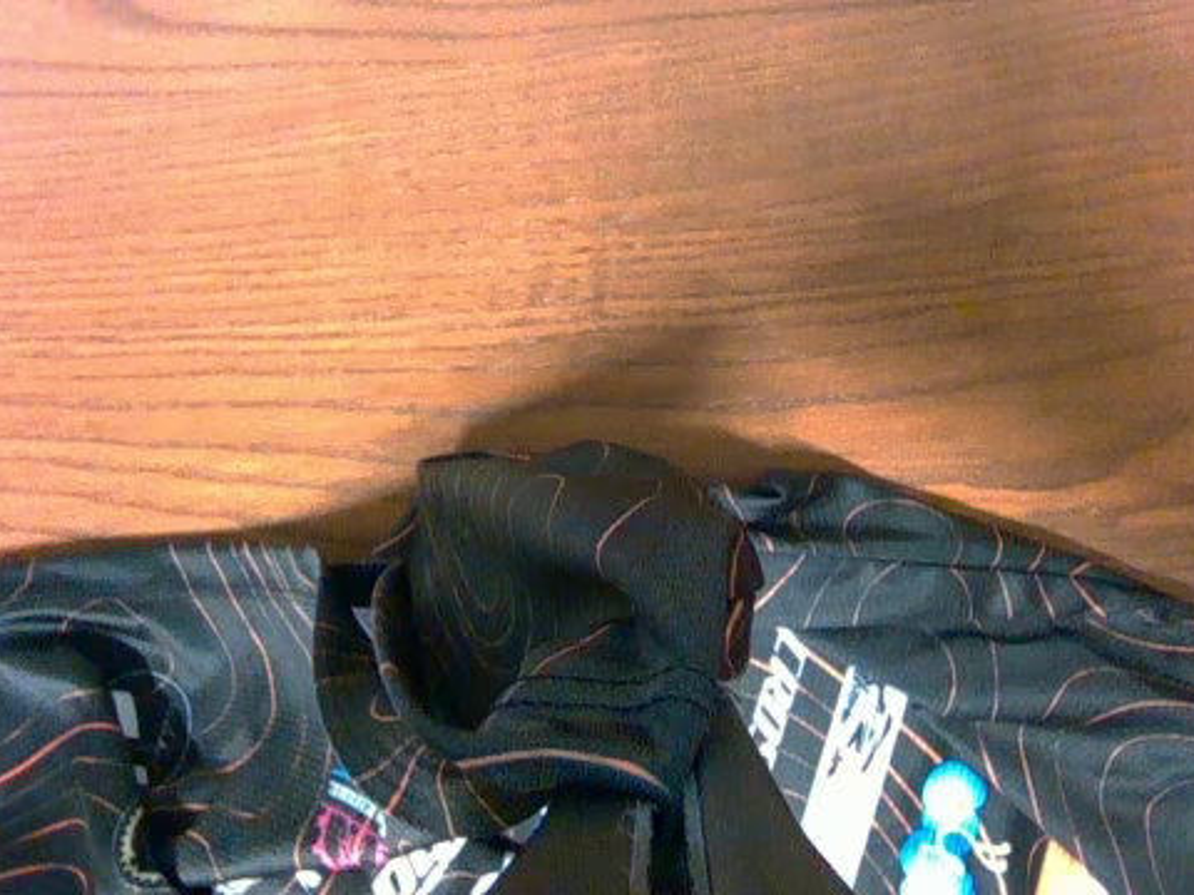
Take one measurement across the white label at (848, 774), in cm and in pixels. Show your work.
True span ≈ 2.1 cm
Edges: (819, 765), (884, 785)
Apparent span = √((884 − 819)² + (785 − 765)²) = 68 px
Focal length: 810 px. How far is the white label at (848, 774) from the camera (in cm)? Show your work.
Distance from the camera = focal length × true span ÷ apparent span = 810 × 2.1 ÷ 68 = 25.0 cm
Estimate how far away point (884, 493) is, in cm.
26.7
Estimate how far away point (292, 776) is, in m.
0.268
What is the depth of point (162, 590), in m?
0.282
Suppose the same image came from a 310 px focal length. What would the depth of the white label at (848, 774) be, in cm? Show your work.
Distance from the camera = focal length × true span ÷ apparent span = 310 × 2.1 ÷ 68 = 9.6 cm
